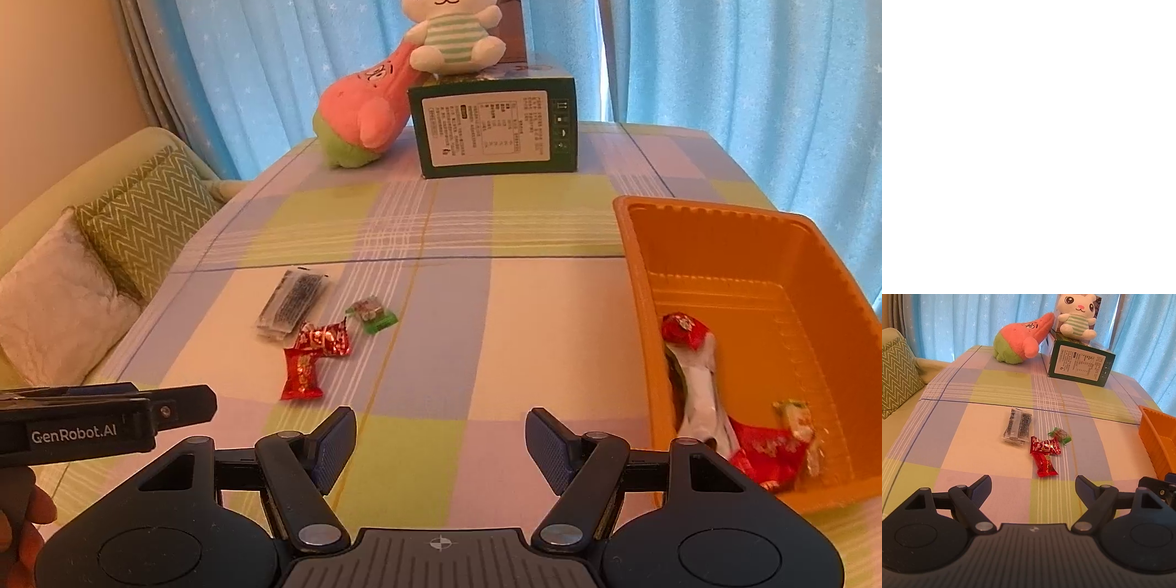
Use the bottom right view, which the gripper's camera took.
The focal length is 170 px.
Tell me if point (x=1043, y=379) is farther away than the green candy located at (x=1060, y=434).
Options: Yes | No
Yes
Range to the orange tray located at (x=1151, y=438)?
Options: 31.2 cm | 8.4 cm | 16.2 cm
31.2 cm
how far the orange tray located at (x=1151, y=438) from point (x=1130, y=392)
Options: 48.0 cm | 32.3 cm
32.3 cm
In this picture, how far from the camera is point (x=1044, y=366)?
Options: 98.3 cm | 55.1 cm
55.1 cm
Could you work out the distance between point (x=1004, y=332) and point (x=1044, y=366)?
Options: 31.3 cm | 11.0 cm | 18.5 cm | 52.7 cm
18.5 cm
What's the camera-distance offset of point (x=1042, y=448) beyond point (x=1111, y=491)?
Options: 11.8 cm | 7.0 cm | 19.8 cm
19.8 cm
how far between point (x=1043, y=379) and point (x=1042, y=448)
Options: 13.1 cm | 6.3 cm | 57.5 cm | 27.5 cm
27.5 cm
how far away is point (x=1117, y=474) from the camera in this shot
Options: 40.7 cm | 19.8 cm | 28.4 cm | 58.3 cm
28.4 cm
